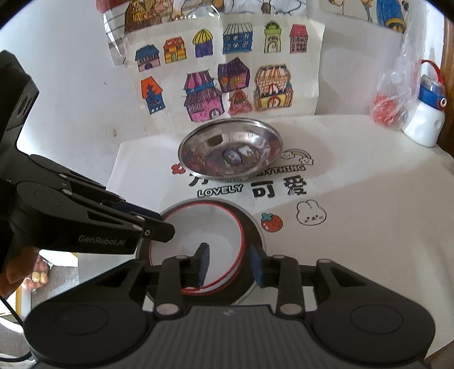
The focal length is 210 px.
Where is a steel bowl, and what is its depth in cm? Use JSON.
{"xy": [234, 148], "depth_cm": 35.2}
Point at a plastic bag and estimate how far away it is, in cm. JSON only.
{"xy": [388, 110], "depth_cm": 32.9}
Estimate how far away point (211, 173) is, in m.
0.299
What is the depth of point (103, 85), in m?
0.327
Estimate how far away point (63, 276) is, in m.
0.930
